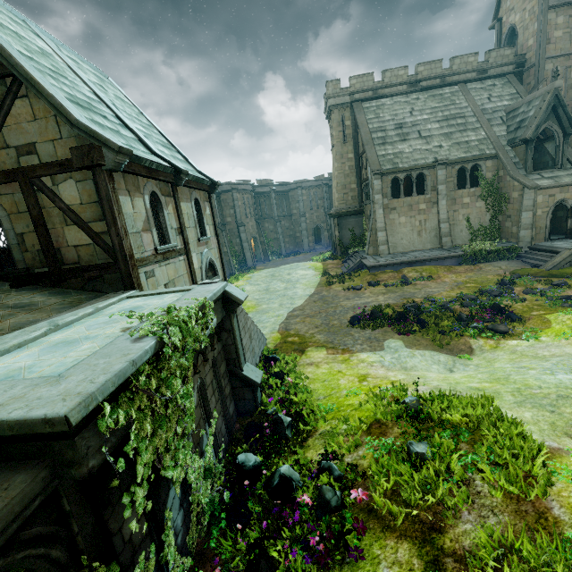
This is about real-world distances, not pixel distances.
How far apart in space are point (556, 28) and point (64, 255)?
3727 cm

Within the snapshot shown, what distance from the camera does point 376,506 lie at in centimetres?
464

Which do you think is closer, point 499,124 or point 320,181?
point 499,124

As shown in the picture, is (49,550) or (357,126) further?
(357,126)

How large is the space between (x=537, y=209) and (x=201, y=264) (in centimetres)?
2255

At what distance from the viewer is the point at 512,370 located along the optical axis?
7.82 m

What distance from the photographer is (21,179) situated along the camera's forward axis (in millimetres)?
7699

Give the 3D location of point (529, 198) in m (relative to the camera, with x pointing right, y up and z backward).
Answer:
(16.55, 5.92, -19.44)

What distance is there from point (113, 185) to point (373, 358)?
9.70 metres

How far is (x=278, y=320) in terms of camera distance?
1540cm

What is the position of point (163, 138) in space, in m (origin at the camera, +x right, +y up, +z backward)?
(-6.21, 7.48, -14.46)

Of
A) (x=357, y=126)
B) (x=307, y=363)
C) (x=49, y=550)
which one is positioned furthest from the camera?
(x=357, y=126)

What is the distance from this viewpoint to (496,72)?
25391mm

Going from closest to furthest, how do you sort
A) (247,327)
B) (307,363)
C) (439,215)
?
(247,327) < (307,363) < (439,215)

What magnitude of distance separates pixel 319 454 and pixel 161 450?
289cm

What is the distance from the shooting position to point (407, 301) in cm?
1520

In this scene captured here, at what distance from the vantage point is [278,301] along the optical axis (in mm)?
18922

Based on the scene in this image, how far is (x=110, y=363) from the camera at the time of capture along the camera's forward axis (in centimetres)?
352

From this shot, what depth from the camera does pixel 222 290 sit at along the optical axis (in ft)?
23.9

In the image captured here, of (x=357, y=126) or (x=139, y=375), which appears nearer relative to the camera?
(x=139, y=375)

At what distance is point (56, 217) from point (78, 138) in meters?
2.23

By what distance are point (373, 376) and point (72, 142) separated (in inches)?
418

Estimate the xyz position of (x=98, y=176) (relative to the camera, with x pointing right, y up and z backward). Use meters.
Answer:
(-4.89, 2.86, -7.48)
